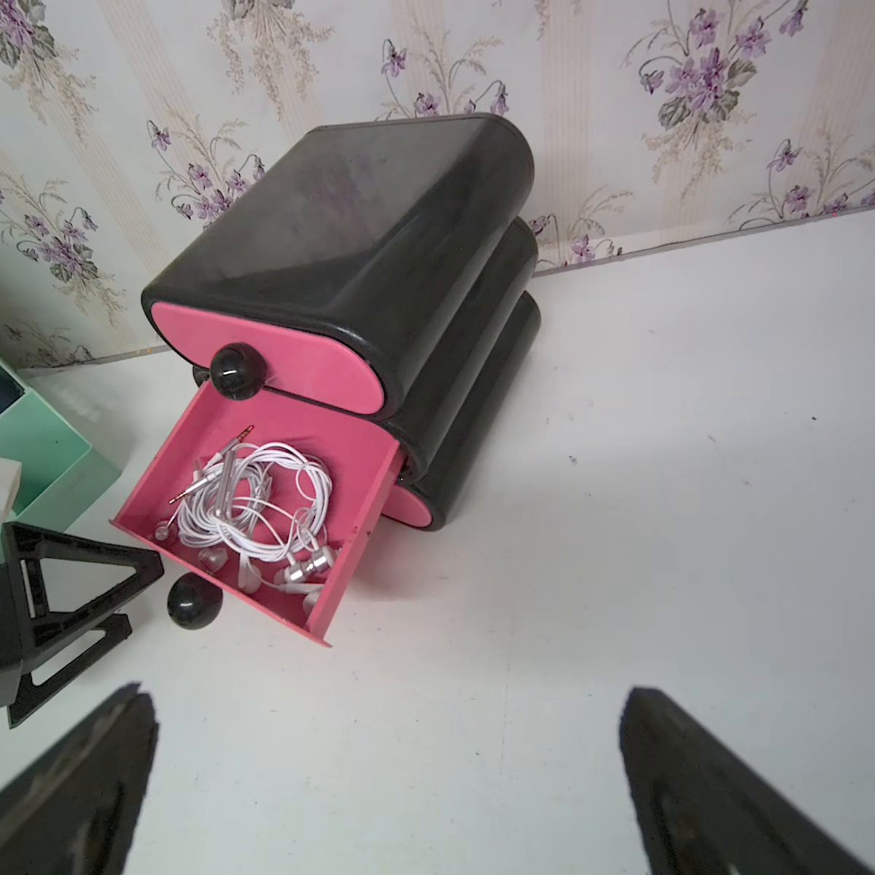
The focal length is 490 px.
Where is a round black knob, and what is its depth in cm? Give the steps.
Location: (239, 369)
Edges: (215, 388), (259, 355)
Size in the image = sqrt((259 - 215)^2 + (388 - 355)^2) = 55 px
Physical size: about 3.0 cm
Distance from the camera = focal length * physical size / size in the image = 490 * 3.0 / 55 = 26.7 cm
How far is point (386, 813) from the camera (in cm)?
26.5
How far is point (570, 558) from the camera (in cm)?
31.8
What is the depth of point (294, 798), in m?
0.281
